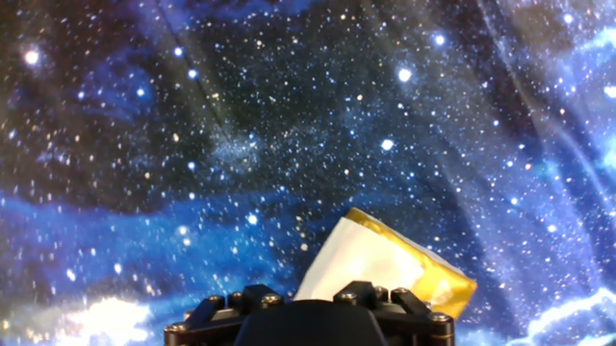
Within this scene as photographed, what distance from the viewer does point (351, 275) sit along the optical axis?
27.1 cm

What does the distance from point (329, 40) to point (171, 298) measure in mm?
223

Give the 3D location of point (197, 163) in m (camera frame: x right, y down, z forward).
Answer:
(-0.083, -0.011, 0.319)

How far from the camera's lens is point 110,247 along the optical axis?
0.32m

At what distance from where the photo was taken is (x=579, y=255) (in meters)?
0.35

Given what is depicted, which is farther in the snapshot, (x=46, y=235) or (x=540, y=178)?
(x=540, y=178)

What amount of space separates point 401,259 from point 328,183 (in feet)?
0.28

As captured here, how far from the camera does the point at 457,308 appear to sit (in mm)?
286

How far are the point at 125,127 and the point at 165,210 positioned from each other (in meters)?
0.07

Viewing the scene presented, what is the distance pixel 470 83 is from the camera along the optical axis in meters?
0.33

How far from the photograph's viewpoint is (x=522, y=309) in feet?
1.13

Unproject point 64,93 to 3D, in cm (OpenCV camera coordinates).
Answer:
(-17.5, -6.1, 31.0)

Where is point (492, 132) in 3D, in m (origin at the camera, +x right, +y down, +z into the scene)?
(0.139, -0.036, 0.336)

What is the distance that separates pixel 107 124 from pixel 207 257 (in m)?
0.12

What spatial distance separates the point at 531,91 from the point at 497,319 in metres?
0.18

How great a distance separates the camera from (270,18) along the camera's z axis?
31.9 cm

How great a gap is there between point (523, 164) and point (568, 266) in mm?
90

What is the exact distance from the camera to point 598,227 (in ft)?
1.13

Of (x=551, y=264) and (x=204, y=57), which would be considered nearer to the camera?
(x=204, y=57)

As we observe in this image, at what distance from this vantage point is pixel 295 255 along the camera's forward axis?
32.7 cm
